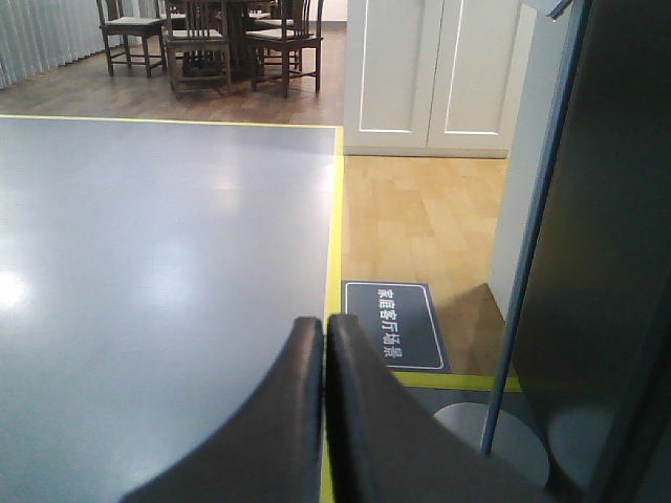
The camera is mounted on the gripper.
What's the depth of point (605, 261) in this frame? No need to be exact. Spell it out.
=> three feet
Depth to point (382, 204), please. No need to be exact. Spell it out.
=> eight feet
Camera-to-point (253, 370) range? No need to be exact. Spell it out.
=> five feet
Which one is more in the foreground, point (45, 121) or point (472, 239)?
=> point (472, 239)
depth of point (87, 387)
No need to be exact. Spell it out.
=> five feet
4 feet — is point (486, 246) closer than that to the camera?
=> no
